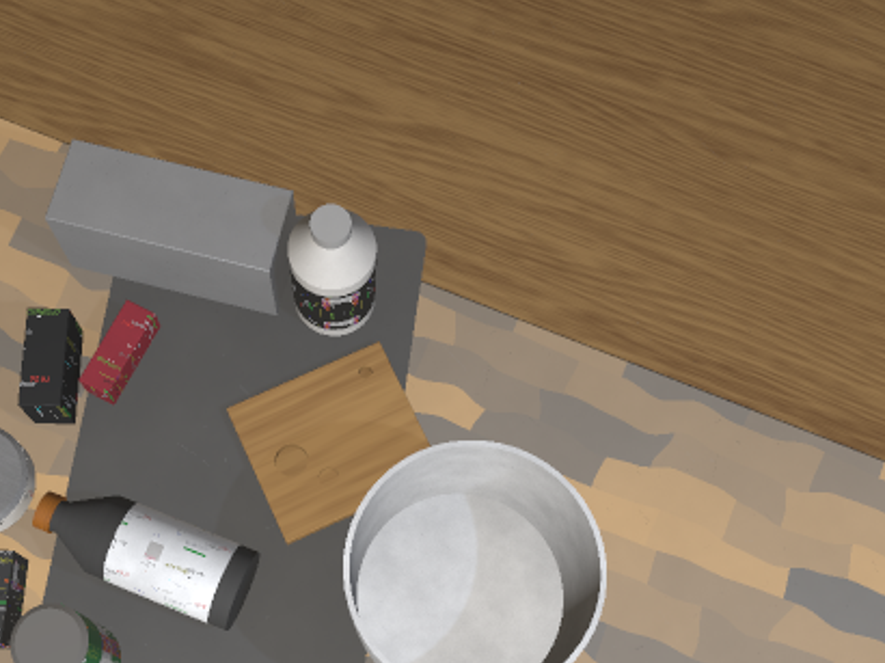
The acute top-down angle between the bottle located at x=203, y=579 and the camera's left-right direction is 21 degrees.
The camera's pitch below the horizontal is 71 degrees.
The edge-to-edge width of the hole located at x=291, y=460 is 3 centimeters.
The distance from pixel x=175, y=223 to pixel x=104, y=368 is 13 centimeters.
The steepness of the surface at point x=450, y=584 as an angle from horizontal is 0 degrees.
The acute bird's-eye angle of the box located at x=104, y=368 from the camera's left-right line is 64 degrees.
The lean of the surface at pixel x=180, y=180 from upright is 90 degrees.
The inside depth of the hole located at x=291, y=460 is 1 centimeter.
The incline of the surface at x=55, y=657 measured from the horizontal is 0 degrees.
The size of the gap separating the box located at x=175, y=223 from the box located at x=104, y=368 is 3 centimeters.
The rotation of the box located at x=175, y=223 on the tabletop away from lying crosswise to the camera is 13 degrees.
